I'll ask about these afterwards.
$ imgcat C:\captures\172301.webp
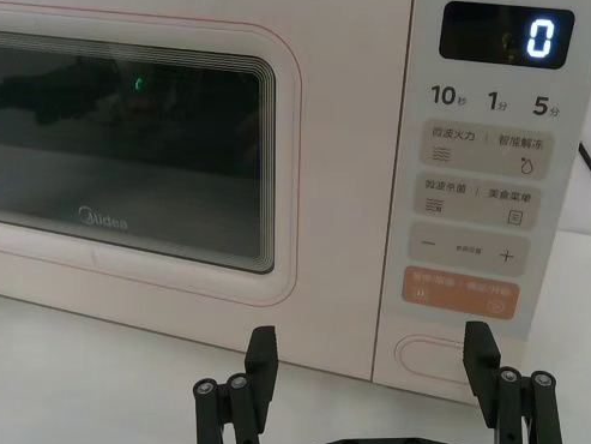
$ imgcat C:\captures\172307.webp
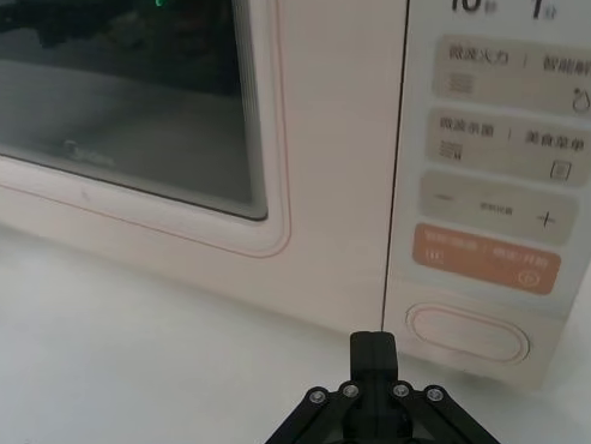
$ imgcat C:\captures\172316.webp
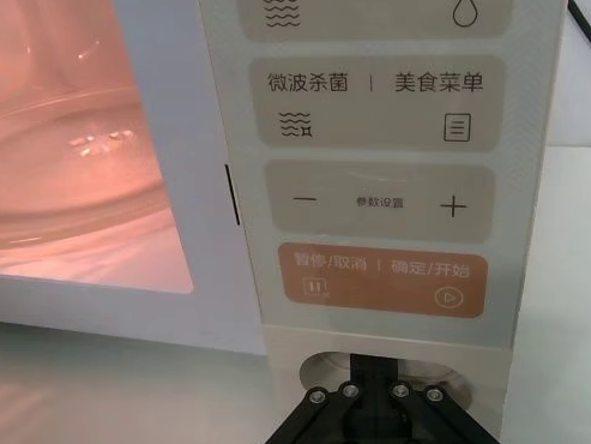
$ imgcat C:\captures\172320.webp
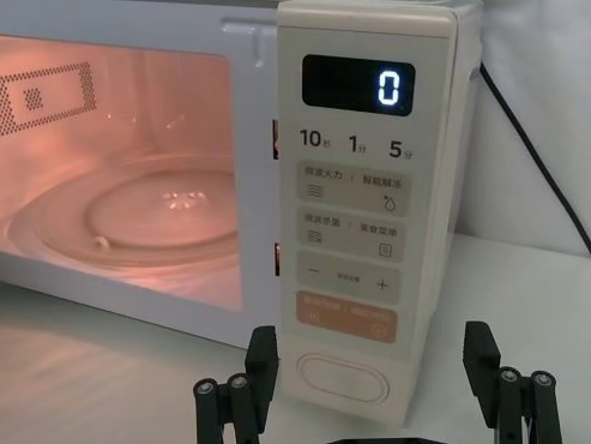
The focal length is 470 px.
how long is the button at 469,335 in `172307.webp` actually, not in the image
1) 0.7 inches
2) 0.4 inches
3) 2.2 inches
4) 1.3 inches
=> 3
